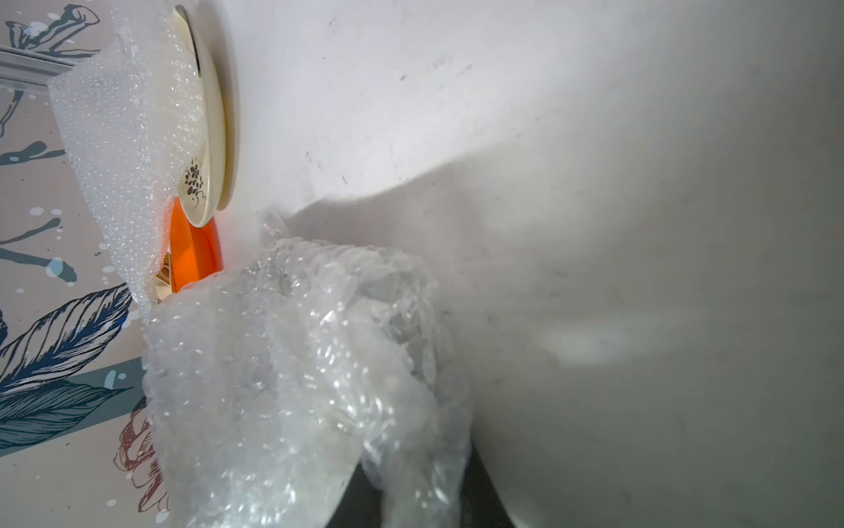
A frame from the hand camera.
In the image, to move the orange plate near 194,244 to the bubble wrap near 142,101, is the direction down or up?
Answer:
Up
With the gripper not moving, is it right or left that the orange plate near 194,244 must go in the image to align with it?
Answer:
Right
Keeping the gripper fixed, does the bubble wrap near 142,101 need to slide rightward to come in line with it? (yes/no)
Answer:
Yes
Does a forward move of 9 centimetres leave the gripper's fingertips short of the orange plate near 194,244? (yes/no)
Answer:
Yes
